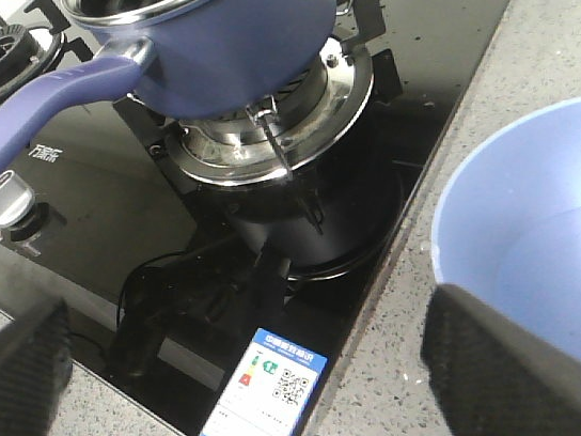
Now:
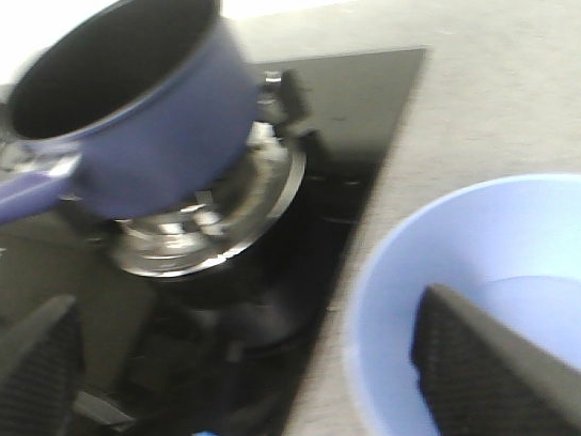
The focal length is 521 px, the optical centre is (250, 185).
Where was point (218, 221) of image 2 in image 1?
[280, 134]
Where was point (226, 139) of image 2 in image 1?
[302, 42]
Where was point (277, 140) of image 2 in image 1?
[343, 57]
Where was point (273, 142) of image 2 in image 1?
[341, 59]
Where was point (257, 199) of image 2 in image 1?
[322, 115]
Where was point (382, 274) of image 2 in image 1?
[461, 189]
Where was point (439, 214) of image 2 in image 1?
[530, 132]
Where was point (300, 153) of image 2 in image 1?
[371, 71]
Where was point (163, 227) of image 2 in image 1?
[226, 136]
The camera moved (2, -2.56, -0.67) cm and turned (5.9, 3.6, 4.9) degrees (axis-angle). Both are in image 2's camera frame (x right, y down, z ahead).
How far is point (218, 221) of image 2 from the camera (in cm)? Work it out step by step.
Match in image 1: (280, 134)
Lens distortion: small
Corrected for the turn = (280, 134) rotated by (-5.9, -3.6, -4.9) degrees = (245, 187)
Parallax in y = 187 − 221 = -34 px
Pixels from centre = 187 − 185 = 2 px
Depth = (focal length × move down − pixels from centre × move ahead) / parallax = (521 × (-2.56) − 2 × (-0.67)) / (-34) = (-1333.76 − (-1.34)) / (-34) = -1332.42 / (-34) = 39.2 cm
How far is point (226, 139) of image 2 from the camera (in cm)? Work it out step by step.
Match in image 1: (302, 42)
Lens distortion: small
Corrected for the turn = (302, 42) rotated by (-5.9, -3.6, -4.9) degrees = (259, 96)
Parallax in y = 96 − 139 = -43 px
Pixels from centre = 96 − 185 = -89 px
Depth = (focal length × move down − pixels from centre × move ahead) / parallax = (521 × (-2.56) − (-89) × (-0.67)) / (-43) = (-1333.76 − 59.63) / (-43) = -1393.39 / (-43) = 32.4 cm
